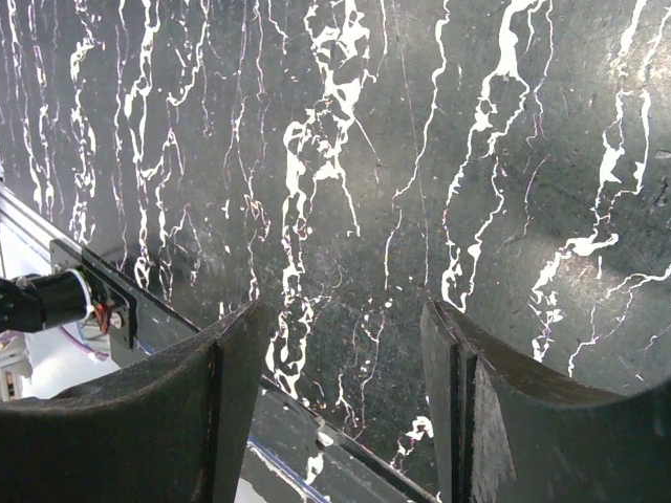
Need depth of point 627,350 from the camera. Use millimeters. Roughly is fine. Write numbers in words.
Two hundred seven millimetres

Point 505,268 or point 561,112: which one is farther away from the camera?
Point 505,268

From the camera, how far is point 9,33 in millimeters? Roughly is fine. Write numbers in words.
Five hundred seventy-six millimetres

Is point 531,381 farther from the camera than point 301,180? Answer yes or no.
No

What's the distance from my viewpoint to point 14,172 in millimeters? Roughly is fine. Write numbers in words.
Six hundred sixty-nine millimetres

